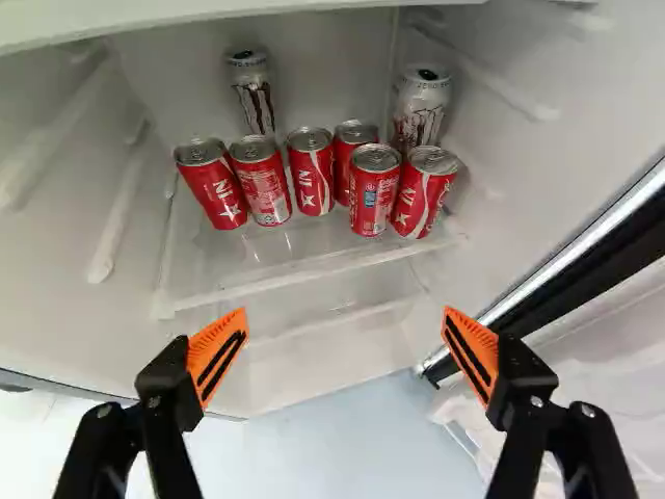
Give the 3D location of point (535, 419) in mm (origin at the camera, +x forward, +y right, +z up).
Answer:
(97, 77, -64)

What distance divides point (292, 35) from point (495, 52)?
258 mm

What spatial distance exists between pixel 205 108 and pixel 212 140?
12.9cm

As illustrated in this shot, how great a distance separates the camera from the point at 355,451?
0.528 m

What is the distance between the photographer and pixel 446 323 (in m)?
0.173

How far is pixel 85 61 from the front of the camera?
0.236 m

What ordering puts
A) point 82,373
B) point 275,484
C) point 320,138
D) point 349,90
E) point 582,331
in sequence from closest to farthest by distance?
point 82,373, point 582,331, point 320,138, point 349,90, point 275,484

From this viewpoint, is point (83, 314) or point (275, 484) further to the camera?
point (275, 484)

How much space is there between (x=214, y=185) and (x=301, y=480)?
579 mm

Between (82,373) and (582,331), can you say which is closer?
(82,373)

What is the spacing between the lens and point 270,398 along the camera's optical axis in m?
0.560

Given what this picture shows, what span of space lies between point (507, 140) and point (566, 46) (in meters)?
0.080

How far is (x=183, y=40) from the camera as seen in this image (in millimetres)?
301

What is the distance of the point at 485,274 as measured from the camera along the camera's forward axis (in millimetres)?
323

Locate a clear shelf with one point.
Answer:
(312,272)

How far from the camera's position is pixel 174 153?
26.9 cm

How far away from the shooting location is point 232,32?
310 mm

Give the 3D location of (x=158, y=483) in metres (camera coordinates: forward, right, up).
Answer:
(0.077, -0.060, -0.072)
